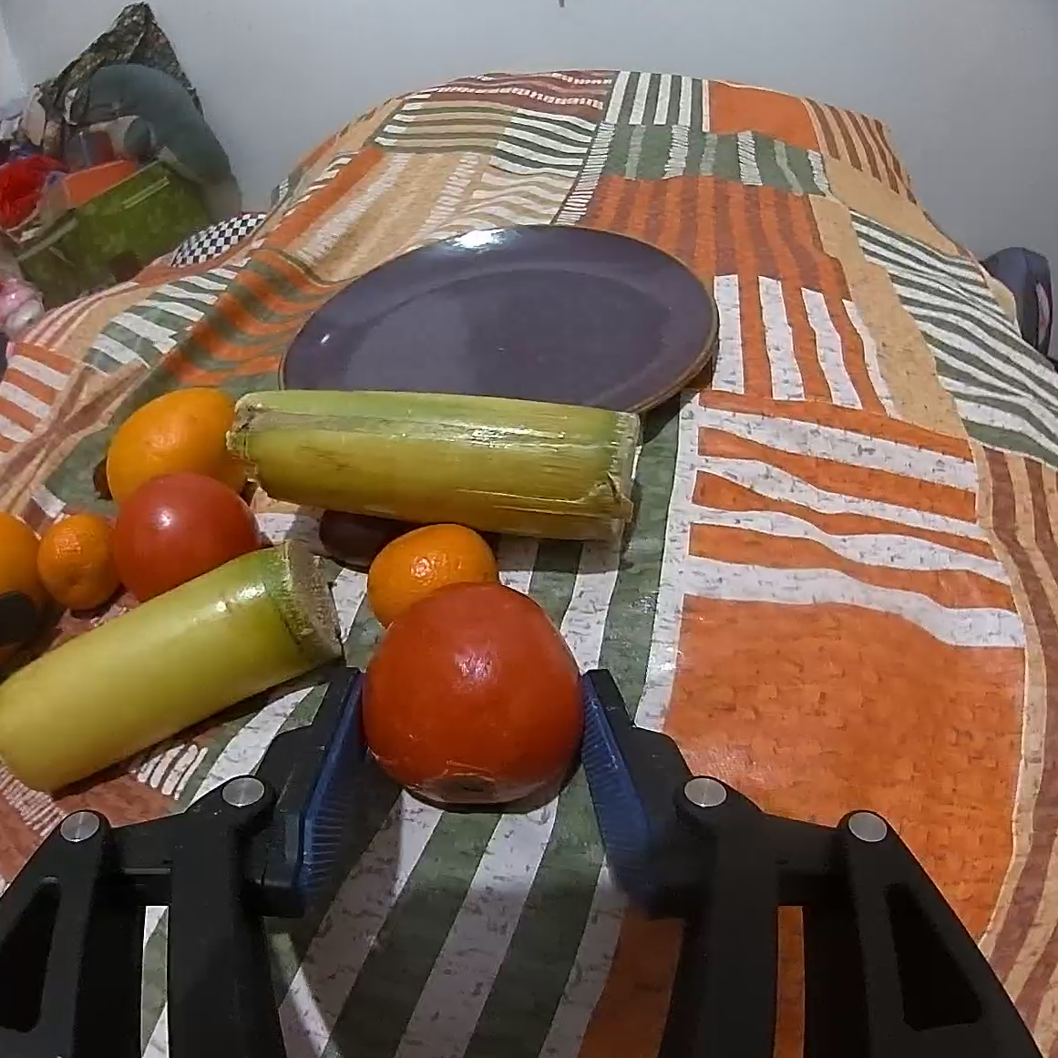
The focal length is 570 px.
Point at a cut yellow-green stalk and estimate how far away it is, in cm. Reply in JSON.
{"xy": [538, 469], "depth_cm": 13.1}
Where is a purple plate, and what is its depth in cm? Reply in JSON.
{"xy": [548, 313], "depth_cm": 24.7}
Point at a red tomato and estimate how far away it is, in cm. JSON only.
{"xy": [183, 523], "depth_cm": 14.6}
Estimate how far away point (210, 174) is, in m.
1.20
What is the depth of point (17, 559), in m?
0.16
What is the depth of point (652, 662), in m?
0.13
